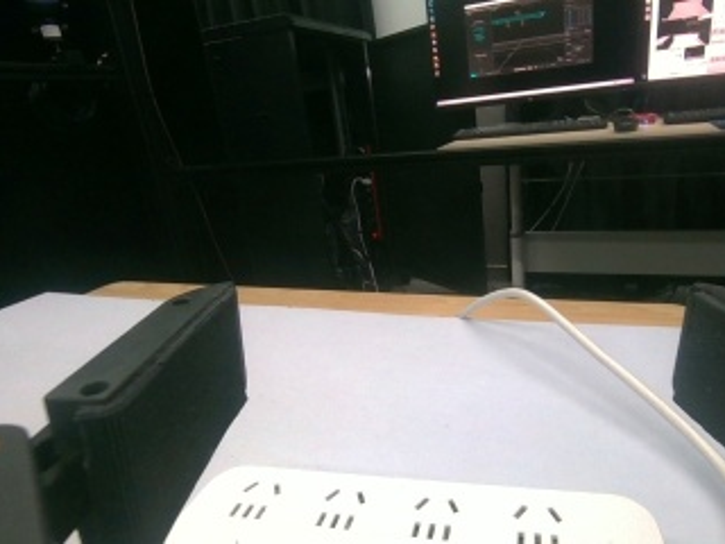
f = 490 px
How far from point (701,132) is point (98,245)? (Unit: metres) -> ~1.43 metres
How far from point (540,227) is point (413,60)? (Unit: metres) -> ~0.87 metres
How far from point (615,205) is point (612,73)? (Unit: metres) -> ~0.63 metres
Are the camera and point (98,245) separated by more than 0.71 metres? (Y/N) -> Y
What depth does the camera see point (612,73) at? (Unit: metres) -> ~1.43 metres
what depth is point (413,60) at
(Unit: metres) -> ~1.99 metres
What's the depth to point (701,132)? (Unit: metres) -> ~0.96 metres
